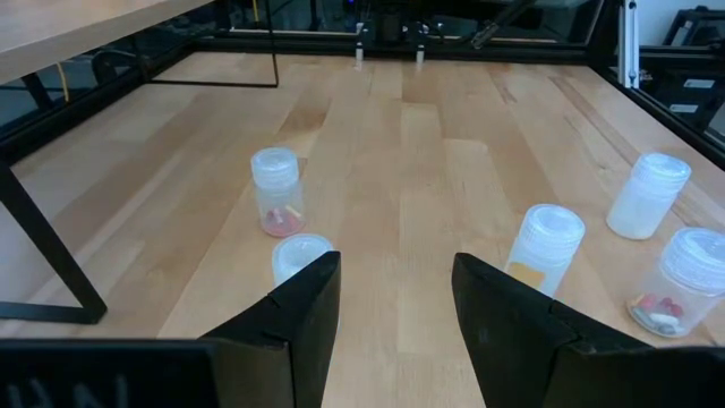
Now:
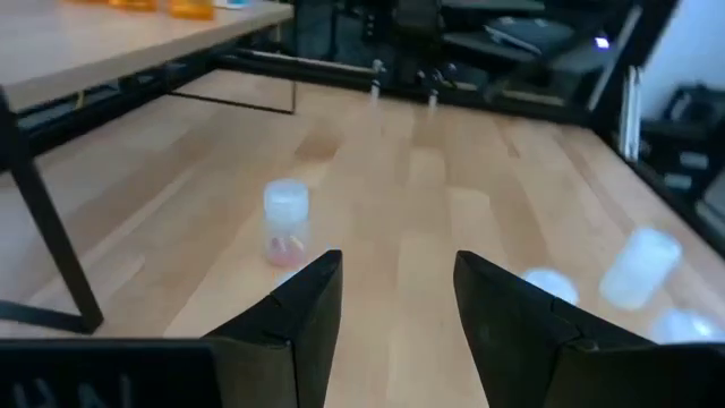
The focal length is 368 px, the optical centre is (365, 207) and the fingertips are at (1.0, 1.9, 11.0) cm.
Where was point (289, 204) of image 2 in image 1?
[281, 177]
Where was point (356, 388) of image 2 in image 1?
[365, 345]
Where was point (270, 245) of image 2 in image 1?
[266, 218]
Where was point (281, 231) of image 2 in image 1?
[276, 204]
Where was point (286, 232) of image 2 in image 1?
[280, 204]
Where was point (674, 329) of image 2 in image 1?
[688, 252]
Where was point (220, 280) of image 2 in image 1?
[219, 258]
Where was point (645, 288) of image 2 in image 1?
[654, 216]
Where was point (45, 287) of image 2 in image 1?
[46, 284]
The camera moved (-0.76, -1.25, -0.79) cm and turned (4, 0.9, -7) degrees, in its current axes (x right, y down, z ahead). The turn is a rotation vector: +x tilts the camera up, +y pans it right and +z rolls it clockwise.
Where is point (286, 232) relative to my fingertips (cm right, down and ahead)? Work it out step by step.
Match in image 1: (280, 204)
Lens distortion: small
Corrected for the turn = (280, 204) rotated by (-4, -0.9, 7) degrees = (273, 219)
Shift in x = 273 − 286 = -13 px
Pixels from centre = 273 − 365 = -92 px
Depth = (focal length × move right − pixels from centre × move ahead) ÷ shift = (368 × (-0.76) − (-92) × (-0.79)) ÷ (-13) = (-279.68 − 72.68) ÷ (-13) = -352.36 ÷ (-13) = 27.1 cm
Right of the camera = (x − centre x) × depth ÷ focal length = (286 − 365) × 27.1 ÷ 368 = -5.8 cm
Down from the camera = (y − centre y) × depth ÷ focal length = (232 − 207) × 27.1 ÷ 368 = 1.8 cm
From the fingertips = (right, down, depth) − fingertips = (-5.8, 1.8, 27.1) − (1.0, 1.9, 11.0) = (-6.8, -0.1, 16.1) cm
Would closing now pinch that exact spot? no
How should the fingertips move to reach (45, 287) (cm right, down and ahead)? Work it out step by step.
Match in image 1: (46, 284)
Lens distortion: small
Corrected for the turn = (46, 284) rotated by (-4, -0.9, 7) degrees = (22, 271)
Shift in x = 22 − 45 = -23 px
Pixels from centre = 22 − 365 = -343 px
Depth = (focal length × move right − pixels from centre × move ahead) ÷ shift = (368 × (-0.76) − (-343) × (-0.79)) ÷ (-23) = (-279.68 − 270.97) ÷ (-23) = -550.65 ÷ (-23) = 23.9 cm
Right of the camera ≈ -21.1 cm
Down from the camera ≈ 5.3 cm
From the fingertips = (right, down, depth) − fingertips = (-21.1, 5.3, 23.9) − (1.0, 1.9, 11.0) = (-22.1, 3.4, 12.9) cm
Would closing now pinch that exact spot? no
